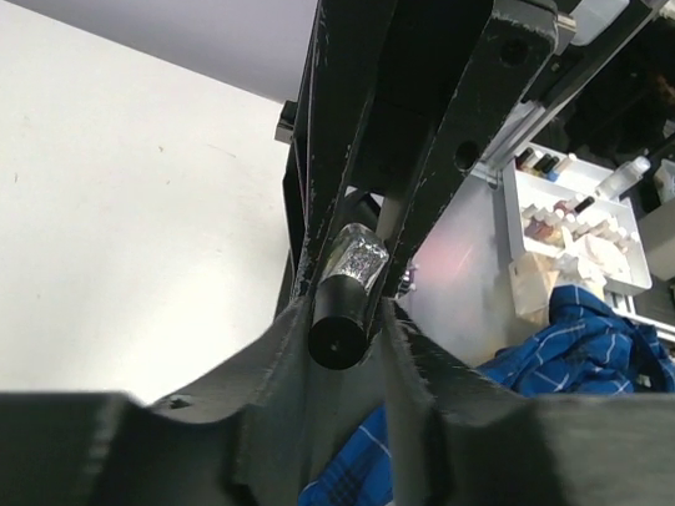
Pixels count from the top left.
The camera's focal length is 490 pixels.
the surface at (176,35) observed depth: 79.2 centimeters
viewer distance to the surface at (466,210): 83.9 centimeters
front-most of the surface at (333,232), the surface at (328,428): the surface at (333,232)
distance camera to the surface at (587,107): 202.4 centimeters
the surface at (598,95) depth estimate: 195.8 centimeters
